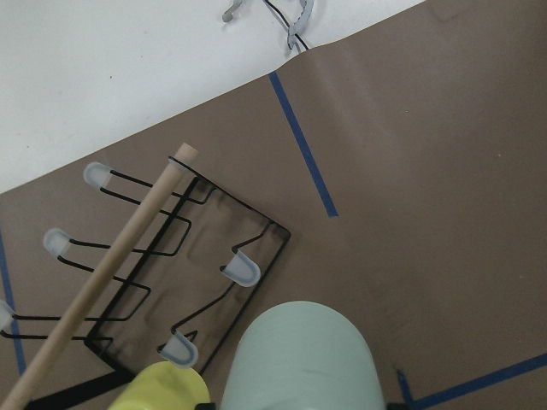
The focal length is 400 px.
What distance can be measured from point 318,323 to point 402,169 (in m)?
0.321

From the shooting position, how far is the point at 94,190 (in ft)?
1.531

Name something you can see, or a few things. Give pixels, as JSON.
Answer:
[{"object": "wooden dowel", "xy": [111, 274]}]

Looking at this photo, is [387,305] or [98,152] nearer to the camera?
[387,305]

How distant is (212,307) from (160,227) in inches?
4.26

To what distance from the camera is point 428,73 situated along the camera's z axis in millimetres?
472

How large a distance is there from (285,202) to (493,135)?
0.249 metres

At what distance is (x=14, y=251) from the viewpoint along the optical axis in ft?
1.491

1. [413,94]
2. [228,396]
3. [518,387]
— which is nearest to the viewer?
[228,396]

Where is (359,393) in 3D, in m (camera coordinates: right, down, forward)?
(0.031, 0.066, 0.142)

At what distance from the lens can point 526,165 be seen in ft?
1.455

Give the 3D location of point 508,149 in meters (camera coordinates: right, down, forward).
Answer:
(0.264, -0.065, 0.448)

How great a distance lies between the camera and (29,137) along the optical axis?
48.9cm

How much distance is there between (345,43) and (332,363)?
429 mm

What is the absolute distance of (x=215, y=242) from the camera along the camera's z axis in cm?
44.6

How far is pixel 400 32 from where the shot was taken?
484 millimetres

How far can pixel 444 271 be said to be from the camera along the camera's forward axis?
1.399 ft

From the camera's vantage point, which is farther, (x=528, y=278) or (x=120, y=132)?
(x=120, y=132)
